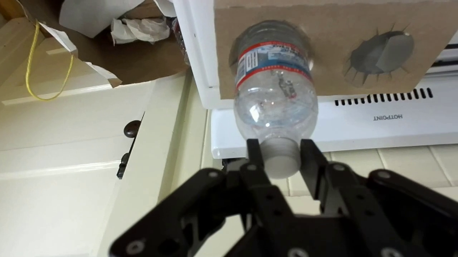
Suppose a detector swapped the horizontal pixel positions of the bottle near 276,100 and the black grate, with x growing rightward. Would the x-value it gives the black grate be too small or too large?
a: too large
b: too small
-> b: too small
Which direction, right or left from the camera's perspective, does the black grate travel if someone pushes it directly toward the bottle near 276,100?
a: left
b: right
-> a: left
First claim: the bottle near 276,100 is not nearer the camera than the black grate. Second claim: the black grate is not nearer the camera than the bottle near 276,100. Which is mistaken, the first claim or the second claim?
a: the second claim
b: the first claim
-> b: the first claim
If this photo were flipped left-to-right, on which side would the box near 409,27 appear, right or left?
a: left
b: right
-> a: left
